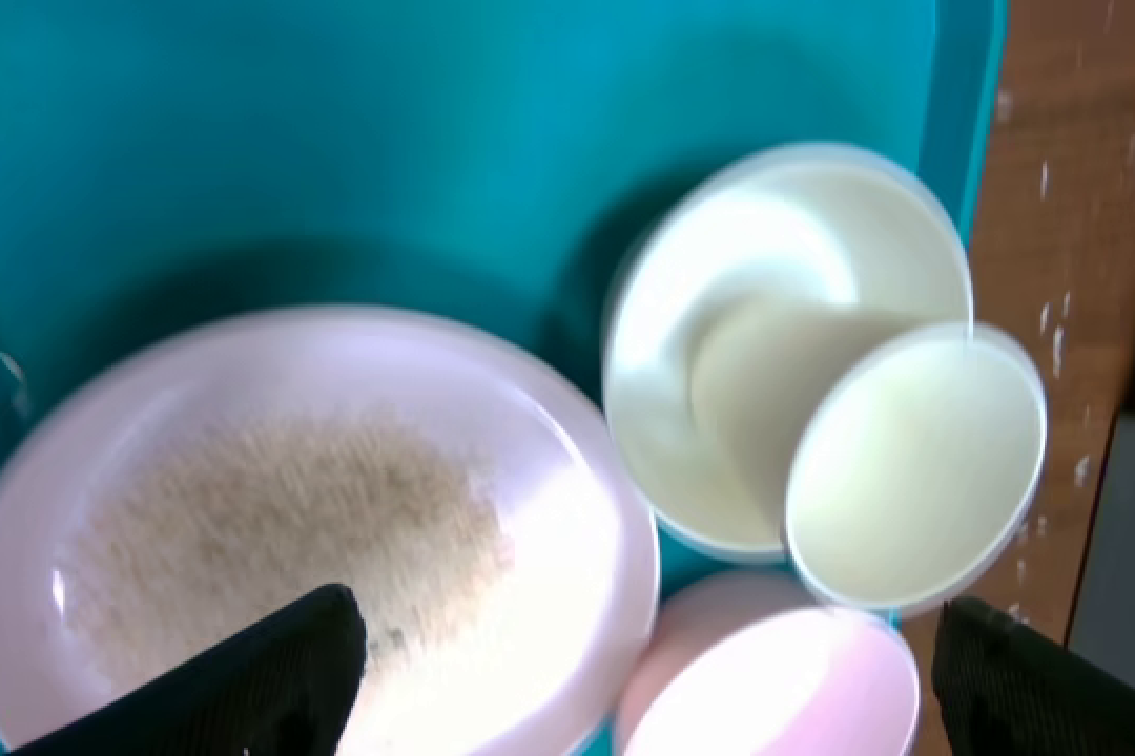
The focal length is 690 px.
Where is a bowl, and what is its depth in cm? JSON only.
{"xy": [814, 232], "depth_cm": 21.8}
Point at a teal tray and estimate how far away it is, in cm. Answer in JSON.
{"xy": [255, 154], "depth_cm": 17.7}
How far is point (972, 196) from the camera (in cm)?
23.4
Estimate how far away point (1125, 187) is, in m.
0.279
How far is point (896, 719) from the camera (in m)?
0.261
